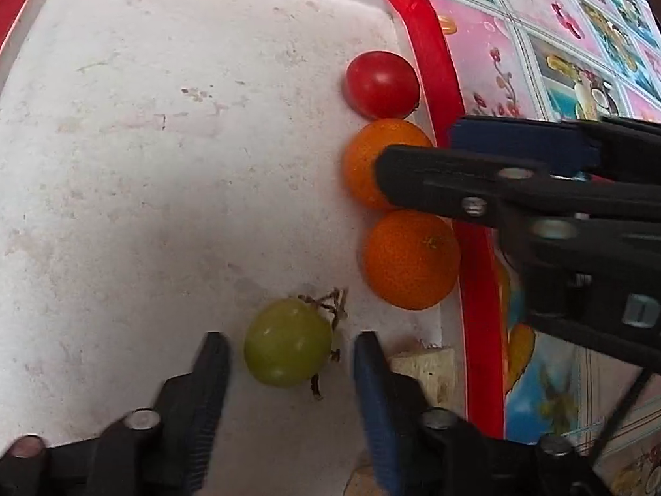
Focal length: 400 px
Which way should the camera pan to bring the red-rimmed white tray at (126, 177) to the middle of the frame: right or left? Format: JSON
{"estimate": "left"}
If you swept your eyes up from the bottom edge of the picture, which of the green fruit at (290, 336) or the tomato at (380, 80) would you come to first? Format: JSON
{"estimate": "the green fruit"}
